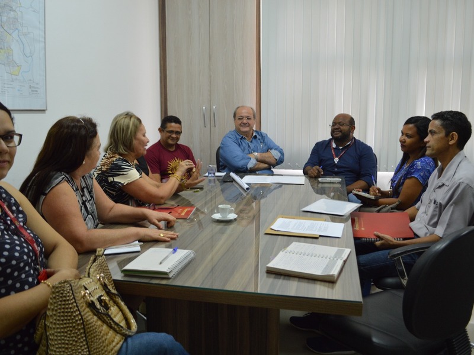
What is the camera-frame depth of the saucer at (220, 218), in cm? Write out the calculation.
Edges: (211, 217), (237, 217)
Physical span across the view ~ 13.3 cm
Span in the image = 237 - 211 = 26 px
Focal length ~ 430 px
Distance = focal length * physical span / span in the image = 430 * 13.3 / 26 = 220.0 cm
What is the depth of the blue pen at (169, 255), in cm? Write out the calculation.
Edges: (159, 264), (177, 247)
Physical span across the view ~ 8.9 cm
Span in the image = sqrt((177 - 159)**2 + (264 - 247)**2) = 25 px
Distance = focal length * physical span / span in the image = 430 * 8.9 / 25 = 153.1 cm
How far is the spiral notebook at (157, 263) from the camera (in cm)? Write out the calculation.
Edges: (121, 272), (195, 254)
Physical span across the view ~ 25.8 cm
Span in the image = sqrt((195 - 121)**2 + (272 - 254)**2) = 76 px
Distance = focal length * physical span / span in the image = 430 * 25.8 / 76 = 146.0 cm
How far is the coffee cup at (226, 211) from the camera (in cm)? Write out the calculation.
Edges: (218, 210), (233, 210)
Physical span across the view ~ 7.7 cm
Span in the image = 233 - 218 = 15 px
Distance = focal length * physical span / span in the image = 430 * 7.7 / 15 = 220.7 cm
